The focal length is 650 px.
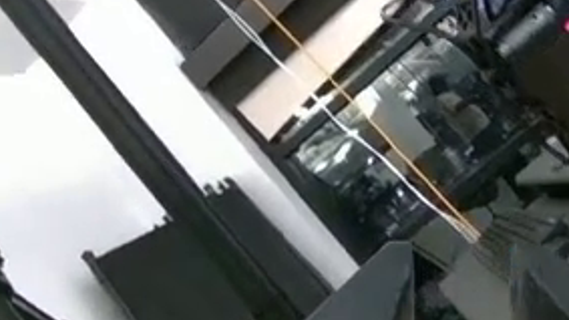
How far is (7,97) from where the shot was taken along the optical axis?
3806 mm

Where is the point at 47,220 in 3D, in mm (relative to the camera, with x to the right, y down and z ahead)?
(-1141, 297, 3487)

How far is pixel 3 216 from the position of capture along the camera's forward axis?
3.398m

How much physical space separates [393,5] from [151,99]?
1434 millimetres

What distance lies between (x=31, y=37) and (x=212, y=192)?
291.0 centimetres

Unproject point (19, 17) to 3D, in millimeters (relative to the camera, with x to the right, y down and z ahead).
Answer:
(-282, -156, 773)

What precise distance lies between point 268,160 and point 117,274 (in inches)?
38.76

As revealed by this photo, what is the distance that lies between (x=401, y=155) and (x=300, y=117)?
0.604 meters

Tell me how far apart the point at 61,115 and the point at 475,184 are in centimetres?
232.6

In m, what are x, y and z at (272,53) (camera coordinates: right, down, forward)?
(-0.051, -0.588, 3.677)

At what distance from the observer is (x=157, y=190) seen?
749 mm

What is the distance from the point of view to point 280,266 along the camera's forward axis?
3.539 m

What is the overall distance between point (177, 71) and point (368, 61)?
1076 mm

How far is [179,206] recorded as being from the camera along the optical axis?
0.742 m

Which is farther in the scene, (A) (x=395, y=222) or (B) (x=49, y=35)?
(A) (x=395, y=222)

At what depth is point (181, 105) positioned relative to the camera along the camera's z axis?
380.3 cm

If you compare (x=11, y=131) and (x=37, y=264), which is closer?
(x=37, y=264)

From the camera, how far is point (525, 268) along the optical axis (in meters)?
0.090

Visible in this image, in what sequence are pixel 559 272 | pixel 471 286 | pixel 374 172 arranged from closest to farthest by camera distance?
pixel 559 272 → pixel 471 286 → pixel 374 172

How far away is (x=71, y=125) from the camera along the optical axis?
3.900m

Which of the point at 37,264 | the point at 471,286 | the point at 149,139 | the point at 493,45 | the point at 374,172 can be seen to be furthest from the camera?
the point at 374,172

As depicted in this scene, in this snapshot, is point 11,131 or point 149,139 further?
point 11,131

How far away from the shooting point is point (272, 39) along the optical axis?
12.068 ft
